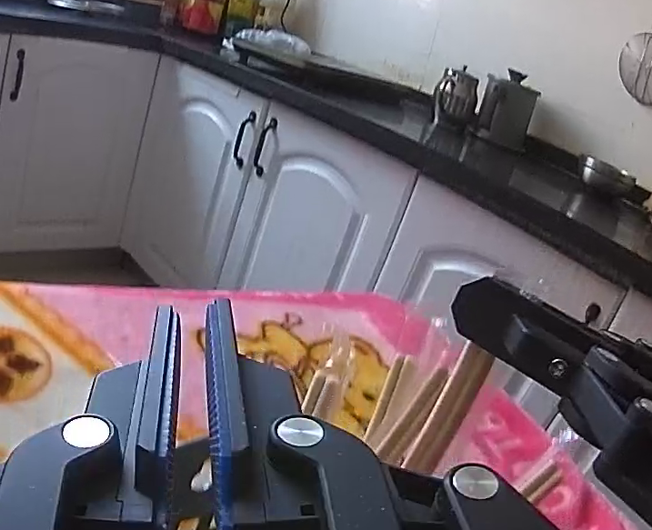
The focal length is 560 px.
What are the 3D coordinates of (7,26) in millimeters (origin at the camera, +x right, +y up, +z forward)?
(-691, 528, 1016)

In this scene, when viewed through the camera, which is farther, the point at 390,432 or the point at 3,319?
the point at 3,319

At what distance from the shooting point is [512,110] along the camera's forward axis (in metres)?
1.197

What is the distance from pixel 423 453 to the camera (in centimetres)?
17.4

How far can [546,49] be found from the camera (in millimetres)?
1238

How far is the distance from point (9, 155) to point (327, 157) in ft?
2.559

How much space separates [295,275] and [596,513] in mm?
771

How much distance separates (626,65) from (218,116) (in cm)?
96.4

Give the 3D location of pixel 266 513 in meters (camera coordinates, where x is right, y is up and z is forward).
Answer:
(-0.006, -0.034, 0.072)

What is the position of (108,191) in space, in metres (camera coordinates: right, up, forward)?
(-0.592, 0.198, 1.444)

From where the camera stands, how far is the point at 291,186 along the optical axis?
1.098 meters

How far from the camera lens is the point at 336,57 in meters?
1.674

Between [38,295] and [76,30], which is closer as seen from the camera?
[38,295]

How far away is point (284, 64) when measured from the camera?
113.2 centimetres

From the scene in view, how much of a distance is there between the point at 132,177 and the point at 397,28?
34.55 inches

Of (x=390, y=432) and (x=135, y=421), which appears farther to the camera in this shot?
(x=390, y=432)

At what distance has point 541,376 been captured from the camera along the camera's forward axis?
143 millimetres

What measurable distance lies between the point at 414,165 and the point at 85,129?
86.9cm

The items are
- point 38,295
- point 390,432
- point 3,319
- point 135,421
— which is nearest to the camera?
point 135,421

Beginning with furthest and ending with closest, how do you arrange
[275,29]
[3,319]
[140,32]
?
1. [275,29]
2. [140,32]
3. [3,319]

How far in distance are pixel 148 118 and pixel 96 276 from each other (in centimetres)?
45.7

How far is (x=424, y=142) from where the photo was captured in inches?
34.97

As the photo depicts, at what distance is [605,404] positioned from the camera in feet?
0.372
